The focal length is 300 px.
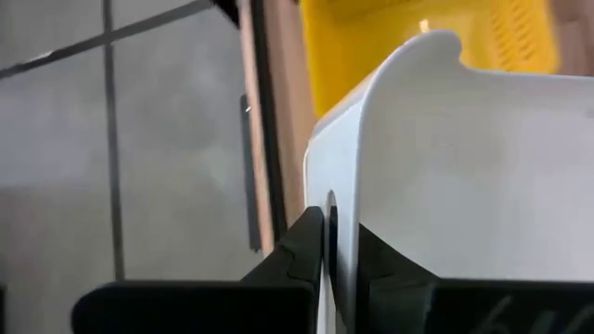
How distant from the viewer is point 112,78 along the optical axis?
1.701m

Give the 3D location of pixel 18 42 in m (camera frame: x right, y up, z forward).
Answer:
(-1.825, 0.828, 1.937)

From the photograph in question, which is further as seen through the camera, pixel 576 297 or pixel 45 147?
pixel 45 147

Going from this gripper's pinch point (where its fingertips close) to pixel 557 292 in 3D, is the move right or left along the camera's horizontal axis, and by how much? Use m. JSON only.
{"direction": "right", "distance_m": 0.021}

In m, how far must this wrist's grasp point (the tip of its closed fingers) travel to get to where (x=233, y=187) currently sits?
1.359

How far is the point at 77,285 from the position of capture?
171.7 cm

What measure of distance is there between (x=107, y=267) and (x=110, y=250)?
0.319ft

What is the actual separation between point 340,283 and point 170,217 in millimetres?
1621

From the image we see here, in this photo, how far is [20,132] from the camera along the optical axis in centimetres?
191.3

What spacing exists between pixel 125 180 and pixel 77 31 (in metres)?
0.983

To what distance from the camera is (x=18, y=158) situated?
1.914m

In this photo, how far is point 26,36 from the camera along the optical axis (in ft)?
6.286

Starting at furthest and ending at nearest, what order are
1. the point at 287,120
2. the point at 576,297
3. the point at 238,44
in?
the point at 238,44
the point at 287,120
the point at 576,297

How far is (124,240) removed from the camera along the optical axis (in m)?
1.626

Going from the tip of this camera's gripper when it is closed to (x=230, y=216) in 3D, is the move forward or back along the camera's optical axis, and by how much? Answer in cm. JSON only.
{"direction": "forward", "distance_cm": 131.7}

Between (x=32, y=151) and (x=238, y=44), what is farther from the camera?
(x=32, y=151)

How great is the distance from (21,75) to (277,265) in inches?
104.57

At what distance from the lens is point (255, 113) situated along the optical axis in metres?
0.448

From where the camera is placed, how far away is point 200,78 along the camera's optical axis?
1.514 m

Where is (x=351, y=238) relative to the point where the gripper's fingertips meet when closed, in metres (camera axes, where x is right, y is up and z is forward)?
(0.003, 0.002, -0.036)

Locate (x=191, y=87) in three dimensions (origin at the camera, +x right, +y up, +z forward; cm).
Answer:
(-54.7, 41.8, 152.8)

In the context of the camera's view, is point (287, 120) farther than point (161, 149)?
No

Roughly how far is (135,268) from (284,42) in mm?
1601

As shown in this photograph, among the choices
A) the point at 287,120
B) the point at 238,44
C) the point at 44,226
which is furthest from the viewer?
the point at 44,226

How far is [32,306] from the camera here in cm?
181.7

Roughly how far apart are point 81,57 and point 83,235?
105.2 cm

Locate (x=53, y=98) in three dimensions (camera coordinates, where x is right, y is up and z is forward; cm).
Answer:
(-151.9, 43.8, 183.8)
